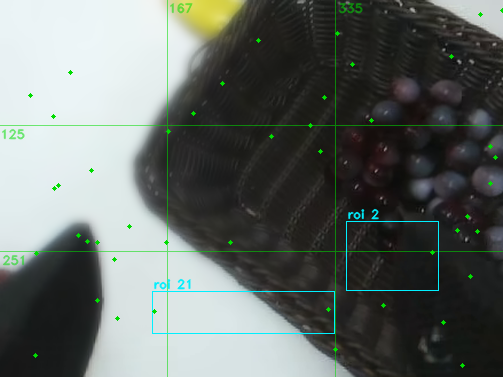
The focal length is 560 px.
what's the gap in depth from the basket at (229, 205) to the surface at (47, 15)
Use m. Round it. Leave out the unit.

0.08

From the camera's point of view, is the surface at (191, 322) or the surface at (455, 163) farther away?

surface at (191, 322)

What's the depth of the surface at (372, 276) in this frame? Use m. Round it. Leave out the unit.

0.38

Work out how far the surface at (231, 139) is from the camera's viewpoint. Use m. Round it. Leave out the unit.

0.39

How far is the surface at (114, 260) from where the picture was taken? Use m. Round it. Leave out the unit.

0.42

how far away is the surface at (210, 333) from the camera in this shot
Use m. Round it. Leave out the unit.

0.40

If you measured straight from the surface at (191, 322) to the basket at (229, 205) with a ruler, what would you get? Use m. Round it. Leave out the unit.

0.09

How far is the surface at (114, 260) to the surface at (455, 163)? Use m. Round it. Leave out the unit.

0.25

